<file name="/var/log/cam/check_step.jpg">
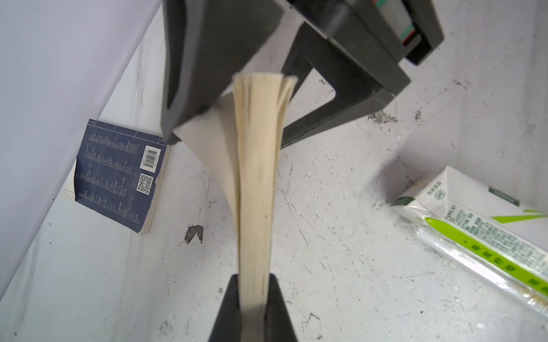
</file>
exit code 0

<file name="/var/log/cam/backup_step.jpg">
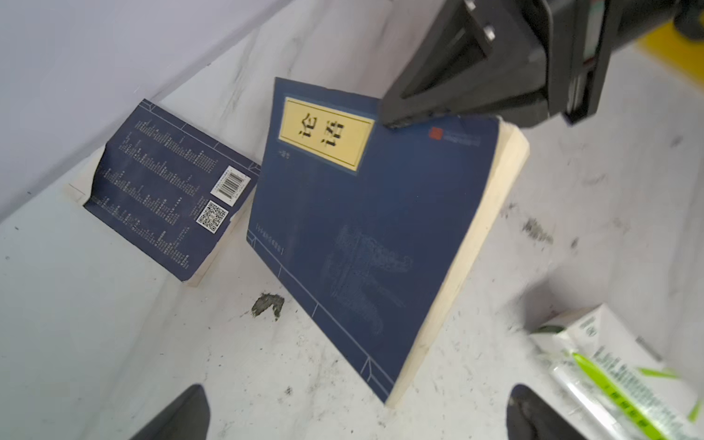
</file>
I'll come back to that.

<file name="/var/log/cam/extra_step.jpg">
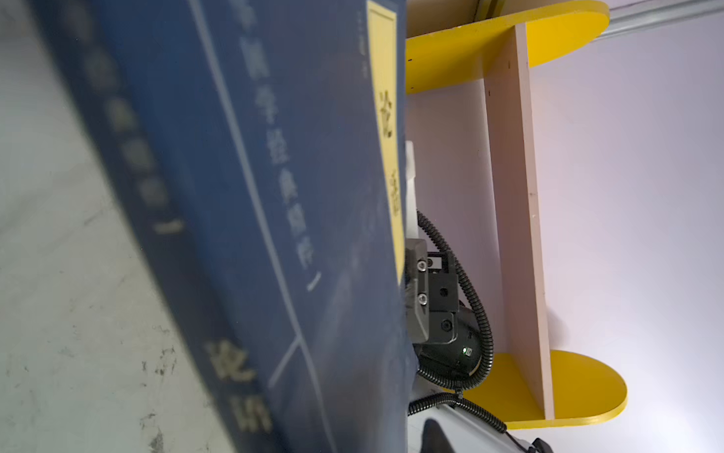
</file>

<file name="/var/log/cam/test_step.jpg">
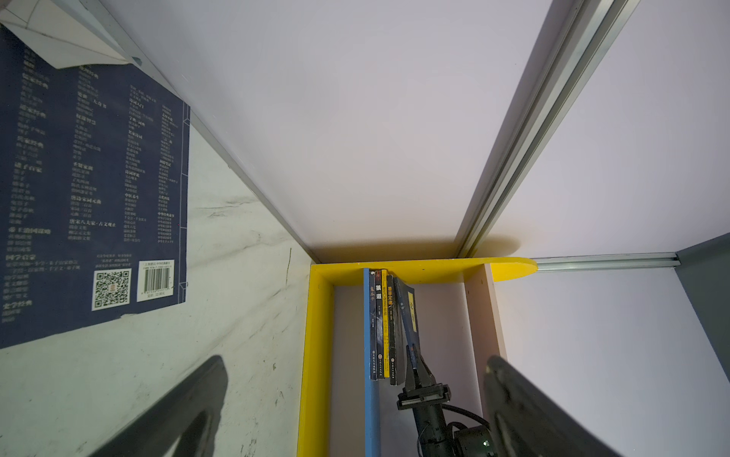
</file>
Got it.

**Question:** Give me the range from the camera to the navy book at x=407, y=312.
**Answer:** 59.3 centimetres

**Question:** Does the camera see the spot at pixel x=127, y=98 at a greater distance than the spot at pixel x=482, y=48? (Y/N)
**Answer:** N

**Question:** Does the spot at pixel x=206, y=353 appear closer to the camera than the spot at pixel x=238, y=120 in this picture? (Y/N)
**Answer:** Y

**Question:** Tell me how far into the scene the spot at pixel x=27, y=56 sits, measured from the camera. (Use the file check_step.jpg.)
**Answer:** 27.6 centimetres

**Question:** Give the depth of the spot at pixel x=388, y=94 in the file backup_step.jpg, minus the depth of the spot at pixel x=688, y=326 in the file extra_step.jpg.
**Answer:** -42.4 centimetres

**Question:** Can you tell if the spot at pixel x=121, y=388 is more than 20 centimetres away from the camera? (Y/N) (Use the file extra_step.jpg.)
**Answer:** Y

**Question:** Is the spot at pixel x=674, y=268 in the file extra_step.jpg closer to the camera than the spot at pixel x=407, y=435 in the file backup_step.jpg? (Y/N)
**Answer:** N

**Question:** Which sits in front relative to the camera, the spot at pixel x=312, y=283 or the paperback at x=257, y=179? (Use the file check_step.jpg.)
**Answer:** the paperback at x=257, y=179

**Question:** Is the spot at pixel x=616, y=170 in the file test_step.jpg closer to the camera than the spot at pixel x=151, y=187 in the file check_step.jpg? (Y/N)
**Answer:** N

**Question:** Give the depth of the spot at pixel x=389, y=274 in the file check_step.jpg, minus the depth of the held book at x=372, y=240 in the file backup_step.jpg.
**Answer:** 5.4 centimetres

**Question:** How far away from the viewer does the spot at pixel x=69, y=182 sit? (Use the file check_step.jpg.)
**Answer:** 36.9 centimetres

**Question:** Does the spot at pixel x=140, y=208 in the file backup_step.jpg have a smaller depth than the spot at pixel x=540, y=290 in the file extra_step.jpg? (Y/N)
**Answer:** Y

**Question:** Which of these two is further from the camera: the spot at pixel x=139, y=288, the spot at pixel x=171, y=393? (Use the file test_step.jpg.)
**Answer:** the spot at pixel x=139, y=288

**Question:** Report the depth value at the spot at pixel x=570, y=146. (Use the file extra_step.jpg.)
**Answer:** 60.6 centimetres

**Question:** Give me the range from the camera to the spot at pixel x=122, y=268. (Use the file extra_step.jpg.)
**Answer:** 29.9 centimetres

